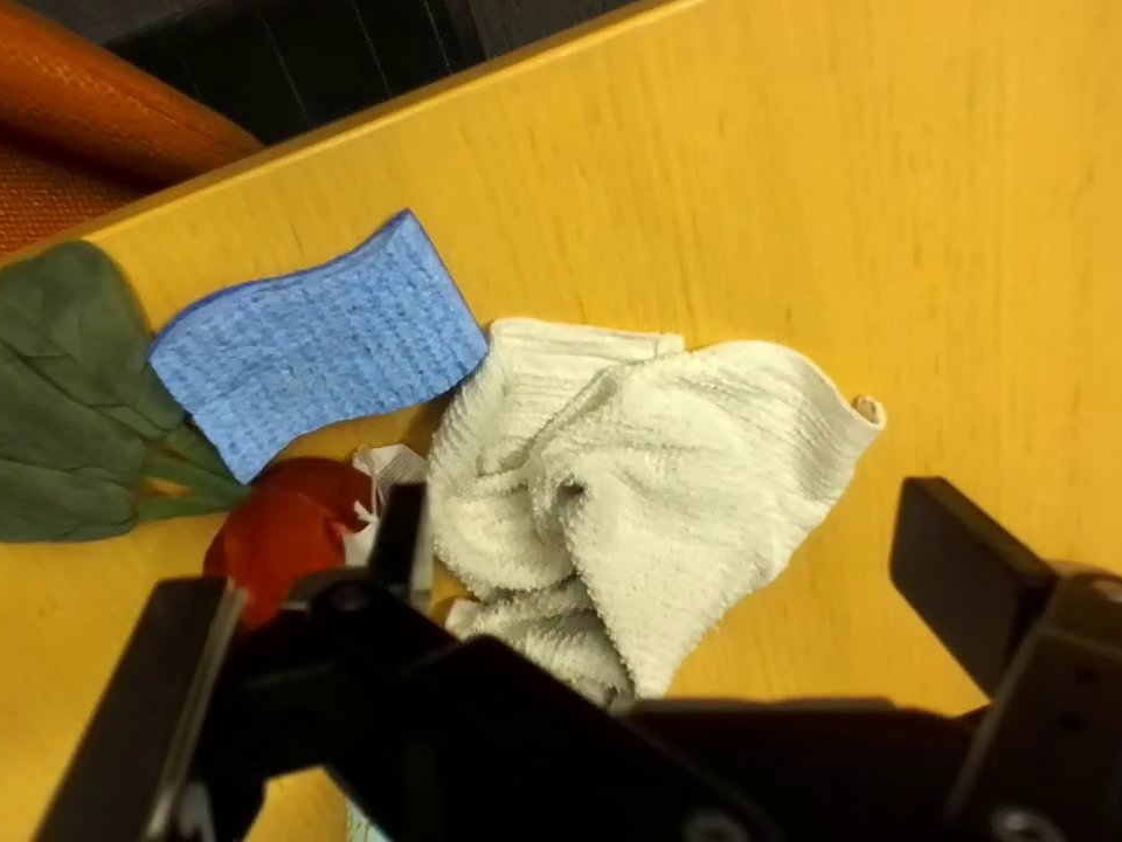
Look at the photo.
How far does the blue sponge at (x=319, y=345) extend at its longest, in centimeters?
10.8

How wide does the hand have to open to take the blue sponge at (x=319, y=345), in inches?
2.3

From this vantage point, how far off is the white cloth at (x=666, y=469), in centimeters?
34.9

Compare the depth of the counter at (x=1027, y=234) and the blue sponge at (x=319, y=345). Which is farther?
counter

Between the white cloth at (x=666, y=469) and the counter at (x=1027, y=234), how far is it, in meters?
0.189

